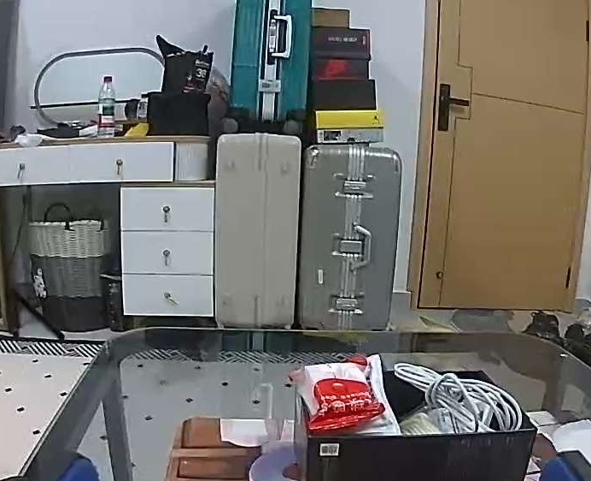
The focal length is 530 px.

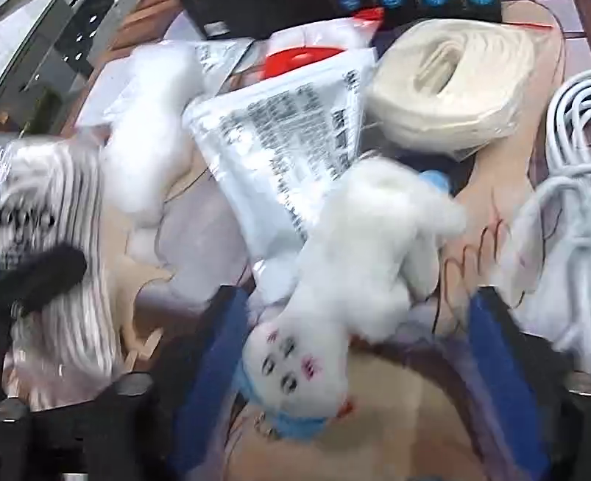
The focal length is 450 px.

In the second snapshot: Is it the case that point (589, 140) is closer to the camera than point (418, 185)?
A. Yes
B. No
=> B
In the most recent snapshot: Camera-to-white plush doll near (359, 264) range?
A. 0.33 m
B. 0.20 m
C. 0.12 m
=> C
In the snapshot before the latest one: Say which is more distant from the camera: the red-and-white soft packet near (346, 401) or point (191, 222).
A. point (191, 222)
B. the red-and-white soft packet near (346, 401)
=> A
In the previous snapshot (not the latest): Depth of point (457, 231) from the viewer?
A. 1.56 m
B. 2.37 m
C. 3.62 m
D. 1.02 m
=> B
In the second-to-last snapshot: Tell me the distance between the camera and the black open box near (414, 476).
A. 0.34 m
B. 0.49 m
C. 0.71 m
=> A
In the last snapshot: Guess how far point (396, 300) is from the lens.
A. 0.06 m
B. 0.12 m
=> B
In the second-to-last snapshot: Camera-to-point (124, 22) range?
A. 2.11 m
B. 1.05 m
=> A
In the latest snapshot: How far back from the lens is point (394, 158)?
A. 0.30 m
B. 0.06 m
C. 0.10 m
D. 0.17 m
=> D
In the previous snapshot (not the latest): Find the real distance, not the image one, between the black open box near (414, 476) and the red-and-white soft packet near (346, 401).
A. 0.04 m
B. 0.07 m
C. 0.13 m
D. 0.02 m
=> B
